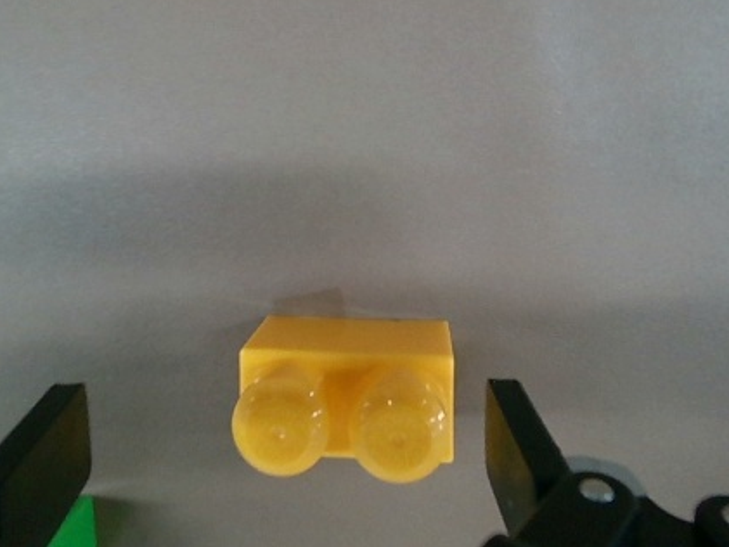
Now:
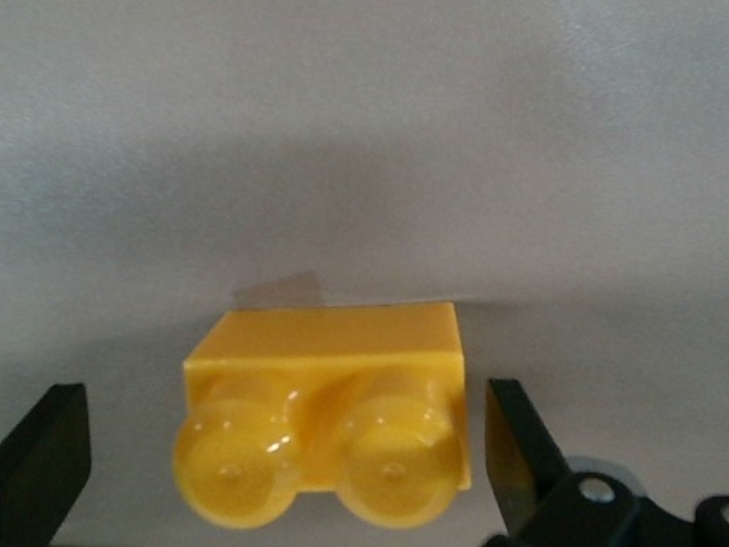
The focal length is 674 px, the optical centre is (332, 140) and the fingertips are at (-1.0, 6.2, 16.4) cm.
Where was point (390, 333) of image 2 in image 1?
[398, 339]
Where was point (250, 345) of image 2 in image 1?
[289, 341]
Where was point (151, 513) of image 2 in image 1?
[198, 470]
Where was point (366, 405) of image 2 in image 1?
[379, 390]
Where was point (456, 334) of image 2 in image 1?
[449, 344]
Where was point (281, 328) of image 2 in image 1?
[312, 330]
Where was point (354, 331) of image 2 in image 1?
[369, 337]
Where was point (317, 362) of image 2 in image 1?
[341, 357]
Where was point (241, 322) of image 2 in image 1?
[280, 324]
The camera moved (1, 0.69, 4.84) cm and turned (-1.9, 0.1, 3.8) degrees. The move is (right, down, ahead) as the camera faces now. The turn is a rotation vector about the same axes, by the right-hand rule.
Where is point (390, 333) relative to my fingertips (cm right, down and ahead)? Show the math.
Match in image 1: (398, 339)
Lens distortion: small
Without the rotation = (398, 339) rotated by (1.9, -0.1, -3.8) degrees = (408, 310)
Disparity in y = 310 - 333 = -23 px
Pixels from centre = 310 - 140 = 170 px
Depth = (focal length × move down - pixels from centre × move ahead) / disparity = (674 × 0.69 - 170 × 4.84) / (-23) = (465.06 - 822.8) / (-23) = -357.74 / (-23) = 15.6 cm
Right of the camera = (x - centre x) × depth / focal length = (390 - 332) × 15.6 / 674 = 1.3 cm
Down from the camera = (y - centre y) × depth / focal length = (333 - 140) × 15.6 / 674 = 4.5 cm
From the fingertips = (right, down, depth) - fingertips = (1.3, 4.5, 15.6) - (-1.0, 6.2, 16.4) = (2.3, -1.7, -0.8) cm
Would the fingertips close on that exact spot? maybe
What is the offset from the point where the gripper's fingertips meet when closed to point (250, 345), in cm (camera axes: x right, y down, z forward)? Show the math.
Match in image 1: (289, 341)
Lens distortion: small
Without the rotation = (289, 341) rotated by (1.9, -0.1, -3.8) degrees = (301, 319)
Disparity in x = 301 - 250 = 51 px
Pixels from centre = 301 - 332 = -31 px
Depth = (focal length × move right - pixels from centre × move ahead) / disparity = (674 × 1 - (-31) × 4.84) / 51 = (674 - (-150.04)) / 51 = 824.04 / 51 = 16.2 cm
Right of the camera = (x - centre x) × depth / focal length = (250 - 332) × 16.2 / 674 = -2.0 cm
Down from the camera = (y - centre y) × depth / focal length = (345 - 140) × 16.2 / 674 = 4.9 cm
From the fingertips = (right, down, depth) - fingertips = (-2.0, 4.9, 16.2) - (-1.0, 6.2, 16.4) = (-1.0, -1.3, -0.2) cm
Would the fingertips close on that exact spot? maybe
